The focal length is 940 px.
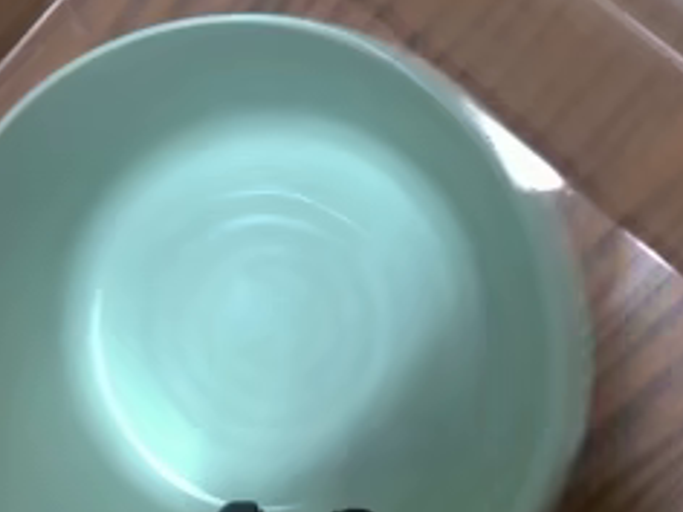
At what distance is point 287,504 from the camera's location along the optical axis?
20.7cm

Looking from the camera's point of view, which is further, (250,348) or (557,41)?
(250,348)

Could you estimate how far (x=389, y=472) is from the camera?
0.201 metres

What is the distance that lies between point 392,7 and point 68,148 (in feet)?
0.265

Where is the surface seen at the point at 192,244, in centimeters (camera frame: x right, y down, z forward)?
(-3.3, -0.3, 20.9)

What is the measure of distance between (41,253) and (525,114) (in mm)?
109

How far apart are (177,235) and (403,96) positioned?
0.063 m

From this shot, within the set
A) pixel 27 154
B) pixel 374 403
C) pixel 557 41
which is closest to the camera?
pixel 557 41

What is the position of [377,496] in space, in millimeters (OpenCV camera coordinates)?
(7, 50, 201)

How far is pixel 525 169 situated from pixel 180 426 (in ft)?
0.320

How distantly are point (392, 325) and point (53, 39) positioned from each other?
0.367ft

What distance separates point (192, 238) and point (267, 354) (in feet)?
0.101

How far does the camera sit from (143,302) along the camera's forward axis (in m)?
0.210

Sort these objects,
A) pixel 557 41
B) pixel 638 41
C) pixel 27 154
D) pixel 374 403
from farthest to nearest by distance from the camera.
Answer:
pixel 374 403, pixel 27 154, pixel 557 41, pixel 638 41

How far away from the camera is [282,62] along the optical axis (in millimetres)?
179

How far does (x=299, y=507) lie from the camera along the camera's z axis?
20.5 cm

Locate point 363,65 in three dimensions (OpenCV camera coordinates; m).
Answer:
(0.004, -0.035, 0.174)

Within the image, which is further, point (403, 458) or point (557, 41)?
point (403, 458)

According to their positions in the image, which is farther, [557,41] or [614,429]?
[614,429]

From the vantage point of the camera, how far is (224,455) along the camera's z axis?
0.210m

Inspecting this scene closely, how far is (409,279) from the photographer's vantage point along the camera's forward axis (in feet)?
0.671

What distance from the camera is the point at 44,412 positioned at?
0.650 feet

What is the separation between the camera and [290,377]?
0.210 meters
